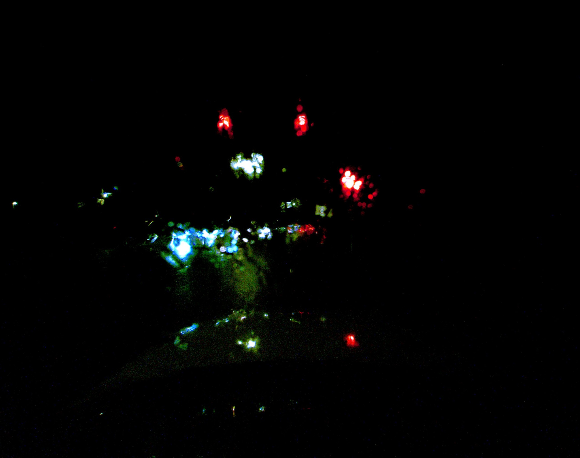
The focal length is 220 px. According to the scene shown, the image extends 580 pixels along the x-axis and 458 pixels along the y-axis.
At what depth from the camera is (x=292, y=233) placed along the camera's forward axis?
2793 inches

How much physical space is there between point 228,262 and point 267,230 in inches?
1852

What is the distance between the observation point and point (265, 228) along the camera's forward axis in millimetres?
56394

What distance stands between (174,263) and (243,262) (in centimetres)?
312

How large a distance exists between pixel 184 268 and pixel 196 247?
33.8 feet

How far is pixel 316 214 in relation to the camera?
24.6 m

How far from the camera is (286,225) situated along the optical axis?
7087cm

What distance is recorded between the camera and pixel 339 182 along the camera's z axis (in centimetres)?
971

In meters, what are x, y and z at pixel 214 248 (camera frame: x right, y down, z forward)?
(-7.11, 1.79, 19.32)

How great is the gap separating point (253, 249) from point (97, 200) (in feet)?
77.9

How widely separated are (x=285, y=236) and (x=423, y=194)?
66.0 m

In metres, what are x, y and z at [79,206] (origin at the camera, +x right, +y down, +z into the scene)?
(-25.18, -2.48, 25.49)

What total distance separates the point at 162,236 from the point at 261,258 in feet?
103

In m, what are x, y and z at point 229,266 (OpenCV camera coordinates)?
(-2.63, 1.57, 8.78)

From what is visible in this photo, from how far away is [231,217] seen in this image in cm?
1957

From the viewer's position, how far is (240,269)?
8.06 m

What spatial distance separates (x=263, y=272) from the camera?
25.0 ft

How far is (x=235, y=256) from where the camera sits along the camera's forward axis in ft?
40.9
